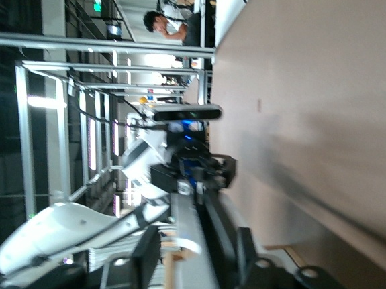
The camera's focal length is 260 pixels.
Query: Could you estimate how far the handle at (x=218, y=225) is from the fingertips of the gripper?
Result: ~5.0 centimetres.
